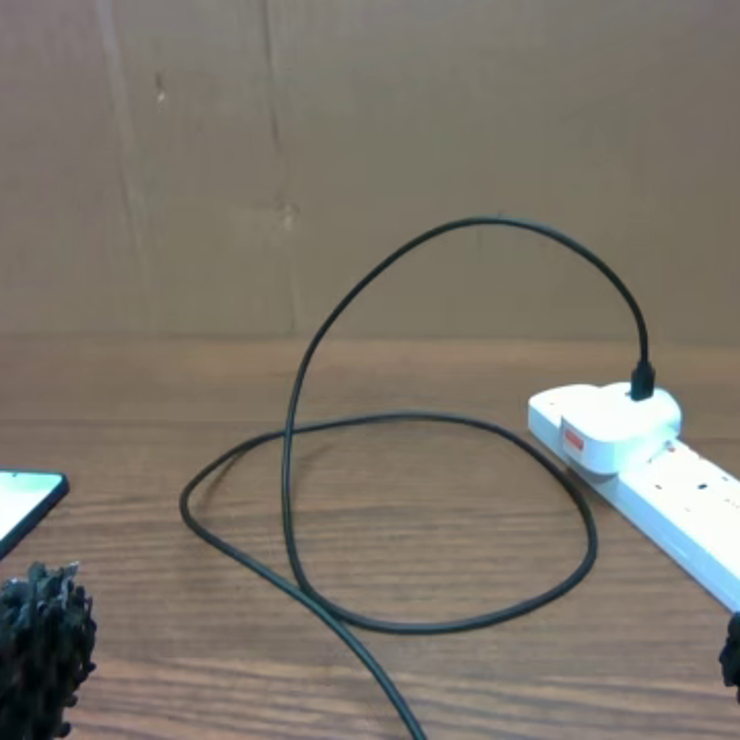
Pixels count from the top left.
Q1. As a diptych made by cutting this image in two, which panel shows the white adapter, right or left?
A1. right

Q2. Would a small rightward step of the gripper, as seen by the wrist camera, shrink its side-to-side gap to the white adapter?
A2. yes

